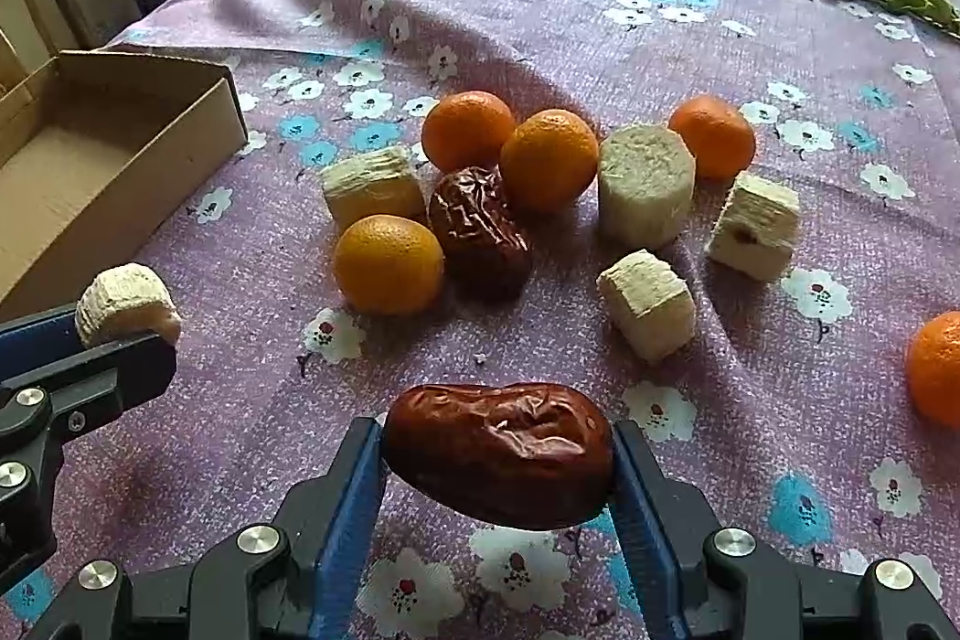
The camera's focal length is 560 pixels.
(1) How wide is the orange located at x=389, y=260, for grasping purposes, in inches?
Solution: 1.3 inches.
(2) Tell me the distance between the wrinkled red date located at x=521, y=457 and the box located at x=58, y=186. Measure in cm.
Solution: 28.9 centimetres.
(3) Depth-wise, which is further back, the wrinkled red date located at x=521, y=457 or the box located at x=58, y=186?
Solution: The box.
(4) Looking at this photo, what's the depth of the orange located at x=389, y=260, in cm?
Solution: 15.9 centimetres.
